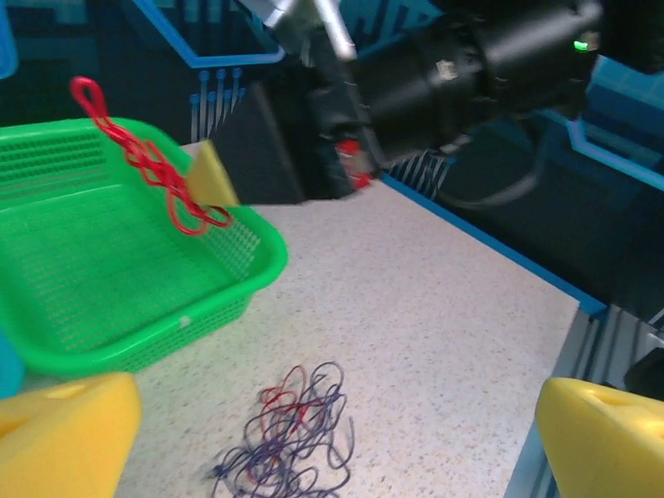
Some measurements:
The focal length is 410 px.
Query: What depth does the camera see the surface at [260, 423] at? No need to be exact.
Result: ~0.38 m
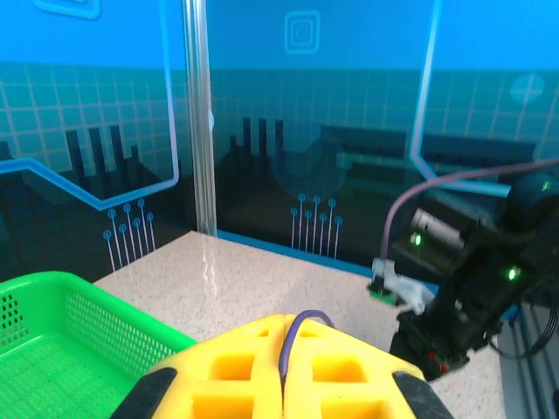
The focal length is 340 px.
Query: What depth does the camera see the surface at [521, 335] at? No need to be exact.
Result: ~0.55 m
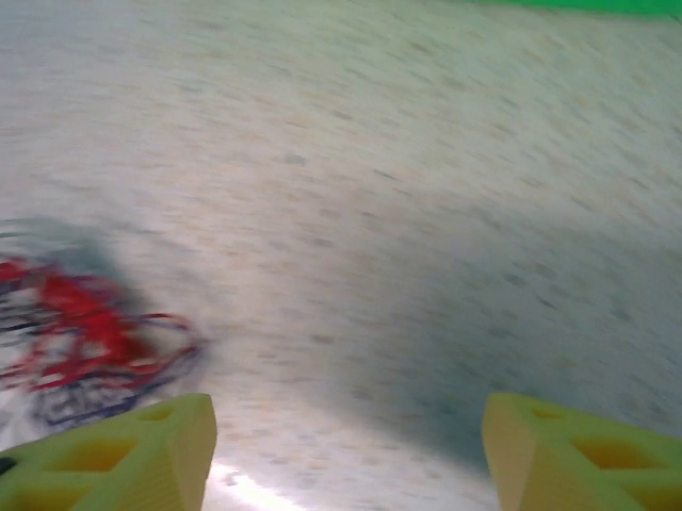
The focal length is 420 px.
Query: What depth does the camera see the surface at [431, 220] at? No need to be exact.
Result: ~0.15 m
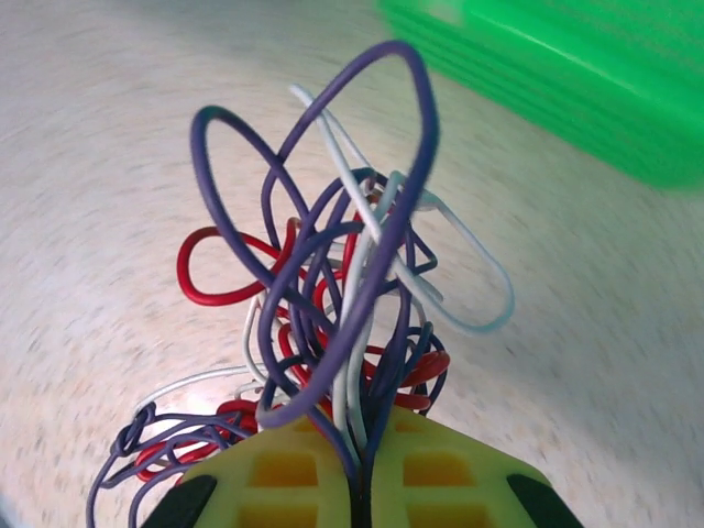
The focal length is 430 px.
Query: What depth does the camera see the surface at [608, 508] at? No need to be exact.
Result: ~0.18 m
